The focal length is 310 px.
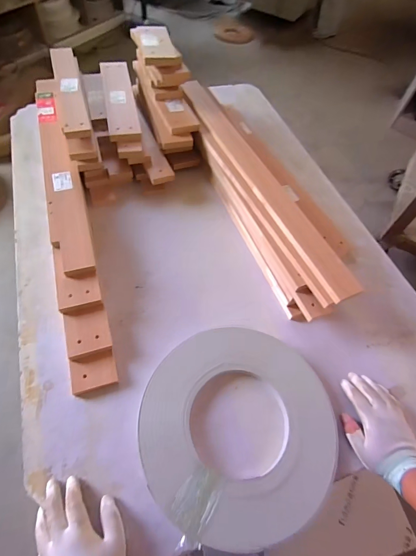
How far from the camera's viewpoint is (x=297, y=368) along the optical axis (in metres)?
0.569

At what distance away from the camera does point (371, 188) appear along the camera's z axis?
192.8 cm

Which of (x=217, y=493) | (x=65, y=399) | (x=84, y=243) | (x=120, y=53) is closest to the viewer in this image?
(x=217, y=493)

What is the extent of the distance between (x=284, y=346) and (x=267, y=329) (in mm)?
78

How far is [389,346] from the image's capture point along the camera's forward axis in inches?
25.75

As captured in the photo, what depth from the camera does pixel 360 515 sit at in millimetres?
726

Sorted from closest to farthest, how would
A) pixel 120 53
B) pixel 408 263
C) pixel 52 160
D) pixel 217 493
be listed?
pixel 217 493 < pixel 52 160 < pixel 408 263 < pixel 120 53

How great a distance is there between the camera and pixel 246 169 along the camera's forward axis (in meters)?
0.719

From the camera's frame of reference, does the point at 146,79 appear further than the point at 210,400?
Yes

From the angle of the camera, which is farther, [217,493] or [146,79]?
[146,79]

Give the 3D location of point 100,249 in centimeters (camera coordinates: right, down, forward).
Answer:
(-25.0, -6.5, 71.0)

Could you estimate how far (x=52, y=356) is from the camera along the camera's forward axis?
569 millimetres

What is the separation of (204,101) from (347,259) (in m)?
0.572

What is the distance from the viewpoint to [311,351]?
627 millimetres

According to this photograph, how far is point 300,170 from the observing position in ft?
3.003

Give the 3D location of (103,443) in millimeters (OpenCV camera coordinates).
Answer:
(-173, 275, 509)

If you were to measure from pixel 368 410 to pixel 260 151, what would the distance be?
0.736m

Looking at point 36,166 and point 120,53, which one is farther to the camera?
point 120,53

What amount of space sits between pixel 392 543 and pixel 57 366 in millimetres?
837

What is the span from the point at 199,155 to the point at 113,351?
1.934 feet

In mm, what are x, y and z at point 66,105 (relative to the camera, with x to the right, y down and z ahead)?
(-357, -434, 772)

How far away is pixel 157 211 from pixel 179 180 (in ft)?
0.414

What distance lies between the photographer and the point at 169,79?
0.792 metres
